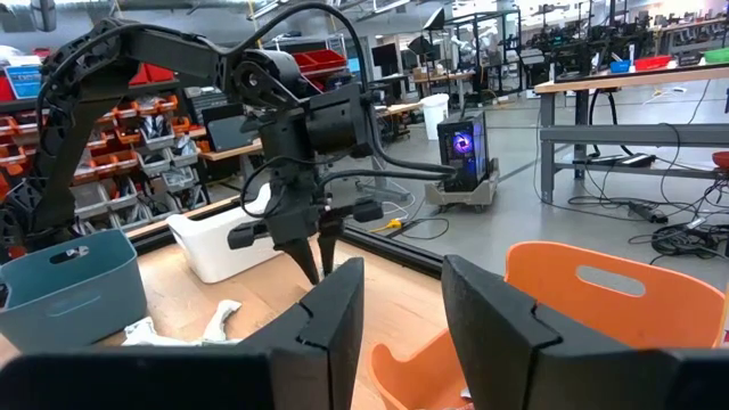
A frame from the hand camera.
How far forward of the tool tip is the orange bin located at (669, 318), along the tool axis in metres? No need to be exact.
roughly 0.11 meters
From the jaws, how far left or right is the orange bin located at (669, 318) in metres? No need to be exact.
0.19 meters right
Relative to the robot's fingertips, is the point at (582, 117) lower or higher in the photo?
higher
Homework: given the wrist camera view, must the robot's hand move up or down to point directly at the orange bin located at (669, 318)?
down
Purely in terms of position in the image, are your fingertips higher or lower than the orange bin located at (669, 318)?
higher
